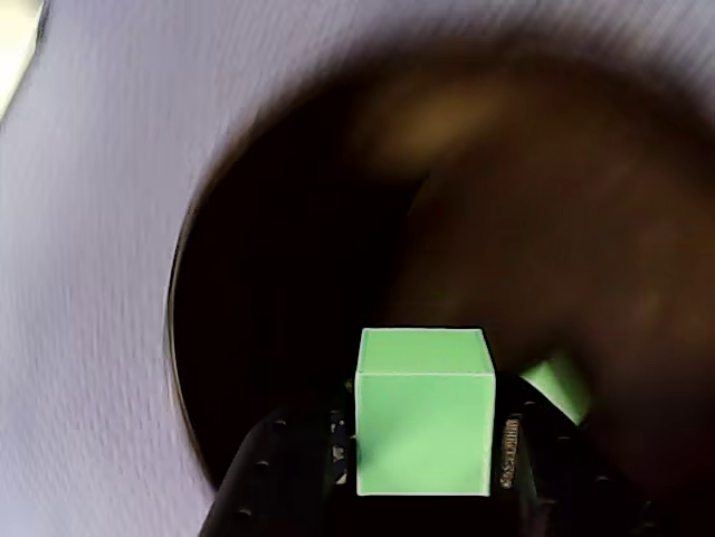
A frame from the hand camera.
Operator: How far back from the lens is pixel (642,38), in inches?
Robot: 7.8in.
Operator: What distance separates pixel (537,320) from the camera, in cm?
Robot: 21.0cm.
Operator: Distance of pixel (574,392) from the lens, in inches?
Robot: 8.0in.
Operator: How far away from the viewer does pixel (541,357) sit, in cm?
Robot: 20.7cm.
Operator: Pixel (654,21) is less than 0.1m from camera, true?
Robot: No.
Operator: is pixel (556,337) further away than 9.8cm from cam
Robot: Yes.
